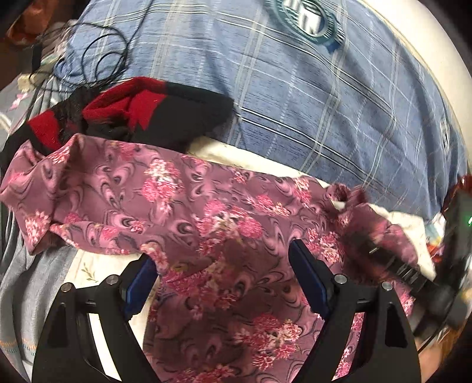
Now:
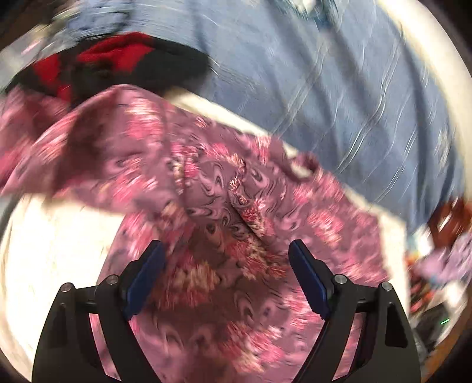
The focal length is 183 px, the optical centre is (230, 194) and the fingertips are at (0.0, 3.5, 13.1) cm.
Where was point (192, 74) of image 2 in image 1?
[216, 121]
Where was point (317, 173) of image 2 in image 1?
[350, 203]
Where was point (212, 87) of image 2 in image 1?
[238, 132]
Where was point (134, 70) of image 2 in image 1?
[151, 123]
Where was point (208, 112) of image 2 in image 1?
[239, 161]
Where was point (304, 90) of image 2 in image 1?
[327, 120]
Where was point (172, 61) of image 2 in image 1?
[193, 109]
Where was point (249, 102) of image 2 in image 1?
[276, 143]
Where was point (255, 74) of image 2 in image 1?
[278, 111]
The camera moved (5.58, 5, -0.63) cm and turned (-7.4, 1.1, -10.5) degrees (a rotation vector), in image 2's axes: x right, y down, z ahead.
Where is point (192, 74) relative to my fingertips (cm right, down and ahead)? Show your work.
Same point in image 1: (216, 121)
Lens distortion: too large to triangulate
Estimated depth ≈ 23.6 cm
Right of the camera ≈ -5.9 cm
Down from the camera ≈ -18.7 cm
From the fingertips = (right, down, depth) - fingertips = (-5.9, -18.7, 23.6) - (0.0, 3.5, 13.1) = (-5.9, -22.2, 10.5) cm
Would the fingertips close on that exact spot? no
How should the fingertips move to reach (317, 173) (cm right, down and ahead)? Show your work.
Same point in image 1: (350, 203)
Lens distortion: too large to triangulate
Estimated depth ≈ 28.2 cm
Right of the camera ≈ 14.9 cm
Down from the camera ≈ -3.4 cm
From the fingertips = (right, down, depth) - fingertips = (14.9, -3.4, 28.2) - (0.0, 3.5, 13.1) = (14.9, -6.9, 15.1) cm
Would the fingertips close on that exact spot? no
